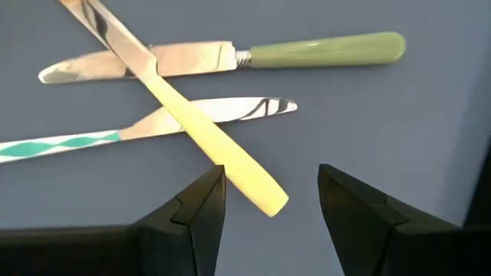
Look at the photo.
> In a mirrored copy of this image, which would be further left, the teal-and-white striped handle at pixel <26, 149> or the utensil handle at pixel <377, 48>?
the utensil handle
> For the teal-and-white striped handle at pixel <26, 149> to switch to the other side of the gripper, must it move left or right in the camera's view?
right
